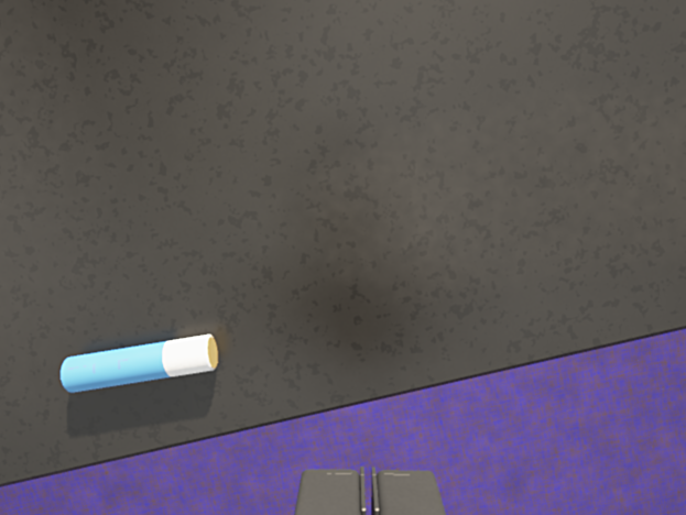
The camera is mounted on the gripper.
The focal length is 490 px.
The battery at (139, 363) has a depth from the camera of 143 millimetres.
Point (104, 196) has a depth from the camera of 147 millimetres.
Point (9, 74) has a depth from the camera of 141 millimetres.
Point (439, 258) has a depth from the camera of 149 millimetres.
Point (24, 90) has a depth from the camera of 142 millimetres.
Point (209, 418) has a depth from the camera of 157 millimetres.
